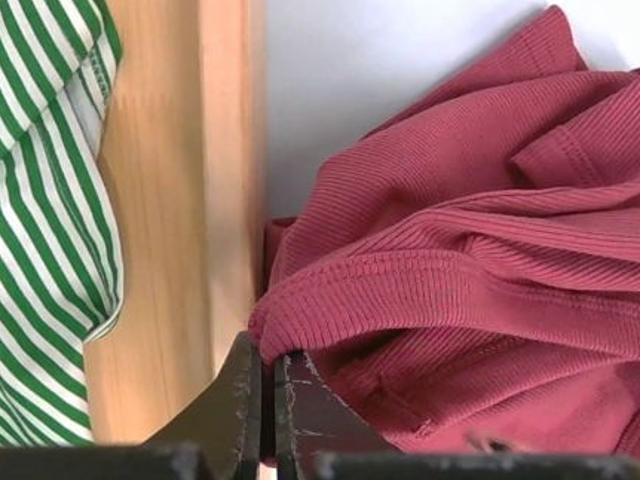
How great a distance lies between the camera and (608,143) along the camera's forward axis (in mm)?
203

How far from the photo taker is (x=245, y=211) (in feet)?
0.664

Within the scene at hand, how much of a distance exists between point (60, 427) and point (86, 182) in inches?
4.16

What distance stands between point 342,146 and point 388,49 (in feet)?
0.137

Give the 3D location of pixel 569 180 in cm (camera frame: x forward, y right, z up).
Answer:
(20.2, 8.3, 2.0)

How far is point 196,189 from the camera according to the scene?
0.245 meters

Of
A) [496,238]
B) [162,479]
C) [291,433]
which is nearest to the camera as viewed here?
[162,479]

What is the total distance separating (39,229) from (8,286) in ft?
0.087

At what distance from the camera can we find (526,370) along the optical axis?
182 millimetres

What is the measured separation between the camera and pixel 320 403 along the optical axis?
0.094 metres

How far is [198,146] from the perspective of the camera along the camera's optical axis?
0.793 feet

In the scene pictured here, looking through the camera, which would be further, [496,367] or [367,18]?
[367,18]

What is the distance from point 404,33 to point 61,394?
0.670ft

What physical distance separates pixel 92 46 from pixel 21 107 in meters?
0.037

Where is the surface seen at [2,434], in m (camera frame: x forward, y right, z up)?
(0.243, -0.142, -0.087)

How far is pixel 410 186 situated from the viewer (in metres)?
0.186

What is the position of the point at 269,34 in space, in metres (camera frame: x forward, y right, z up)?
(0.240, -0.021, 0.083)

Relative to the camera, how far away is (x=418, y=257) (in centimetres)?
14.3

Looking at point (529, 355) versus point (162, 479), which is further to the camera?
point (529, 355)

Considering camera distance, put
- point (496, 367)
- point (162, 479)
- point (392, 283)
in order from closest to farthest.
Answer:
point (162, 479), point (392, 283), point (496, 367)

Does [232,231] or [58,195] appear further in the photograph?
[58,195]

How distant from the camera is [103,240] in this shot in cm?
23.9

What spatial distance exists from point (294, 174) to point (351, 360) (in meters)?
0.095
